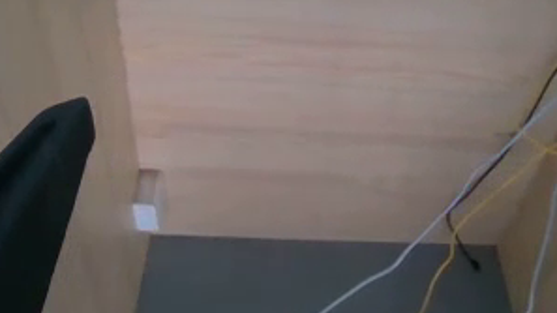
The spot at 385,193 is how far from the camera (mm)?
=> 1243 millimeters
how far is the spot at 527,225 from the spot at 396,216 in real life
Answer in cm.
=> 25.5 centimeters
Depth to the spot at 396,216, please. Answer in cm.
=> 129.8 centimeters
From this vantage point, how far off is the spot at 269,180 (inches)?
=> 47.6 inches
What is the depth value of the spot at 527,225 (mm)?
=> 1223 millimeters
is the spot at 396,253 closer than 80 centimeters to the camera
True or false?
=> False
